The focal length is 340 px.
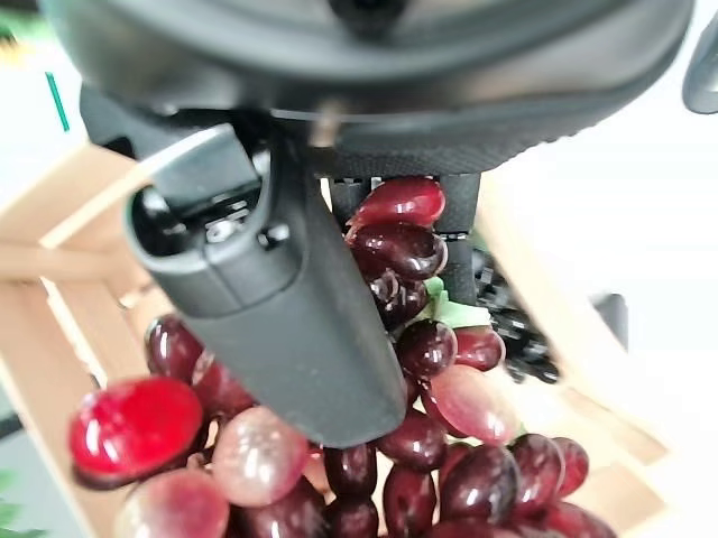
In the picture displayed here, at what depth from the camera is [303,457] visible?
8.5cm

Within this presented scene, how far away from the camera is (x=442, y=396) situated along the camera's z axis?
0.10 m

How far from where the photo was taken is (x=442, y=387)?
0.10 metres

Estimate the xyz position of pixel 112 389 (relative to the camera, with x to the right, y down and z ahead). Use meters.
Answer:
(-0.058, 0.026, 0.079)

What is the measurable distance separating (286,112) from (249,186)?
0.01m

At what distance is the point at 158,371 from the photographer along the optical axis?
3.52 inches

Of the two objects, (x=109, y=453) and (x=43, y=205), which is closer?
(x=109, y=453)

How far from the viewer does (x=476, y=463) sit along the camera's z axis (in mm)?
91

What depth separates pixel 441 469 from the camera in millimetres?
97

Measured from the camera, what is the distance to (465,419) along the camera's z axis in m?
0.10

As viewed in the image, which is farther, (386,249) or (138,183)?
(138,183)

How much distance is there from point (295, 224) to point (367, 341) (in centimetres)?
3.1

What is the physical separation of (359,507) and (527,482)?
0.05 metres

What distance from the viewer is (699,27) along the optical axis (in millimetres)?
359

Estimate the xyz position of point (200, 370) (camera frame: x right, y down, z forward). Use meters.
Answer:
(-0.041, 0.024, 0.089)

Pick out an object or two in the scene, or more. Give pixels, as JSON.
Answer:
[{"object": "red grapes", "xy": [415, 349]}]

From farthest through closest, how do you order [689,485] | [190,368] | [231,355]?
[689,485], [190,368], [231,355]

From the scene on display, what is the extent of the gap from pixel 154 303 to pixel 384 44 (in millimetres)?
339
